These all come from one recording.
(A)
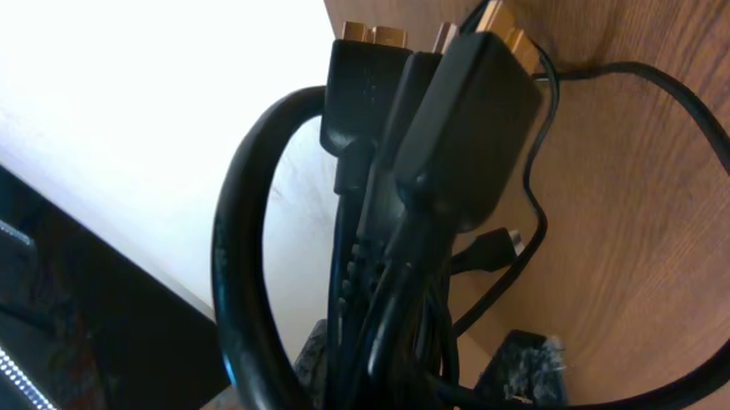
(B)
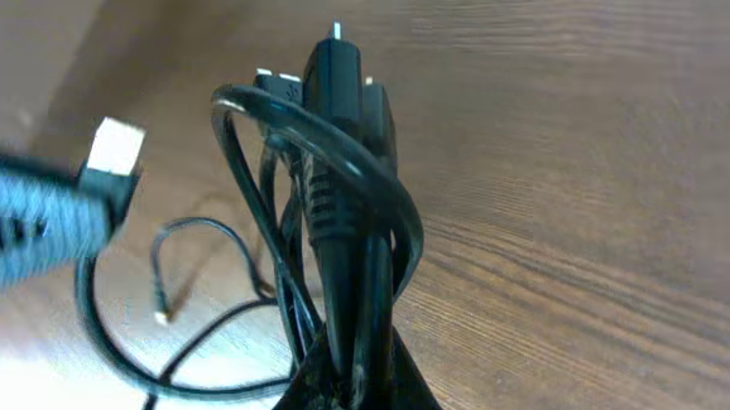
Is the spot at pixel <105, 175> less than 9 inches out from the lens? yes
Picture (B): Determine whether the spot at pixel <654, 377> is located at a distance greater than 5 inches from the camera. yes
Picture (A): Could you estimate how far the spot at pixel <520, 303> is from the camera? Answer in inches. 23.0 inches
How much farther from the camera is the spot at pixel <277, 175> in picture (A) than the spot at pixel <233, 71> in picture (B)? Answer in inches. 5.8 inches
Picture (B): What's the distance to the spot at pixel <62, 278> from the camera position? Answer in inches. 20.1 inches
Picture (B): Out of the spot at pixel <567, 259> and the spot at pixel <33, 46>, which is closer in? the spot at pixel <567, 259>
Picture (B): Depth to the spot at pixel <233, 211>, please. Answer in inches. 15.3 inches
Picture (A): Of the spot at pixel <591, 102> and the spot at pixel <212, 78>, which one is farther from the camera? the spot at pixel <212, 78>
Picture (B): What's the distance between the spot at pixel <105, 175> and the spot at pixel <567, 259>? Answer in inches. 8.9 inches
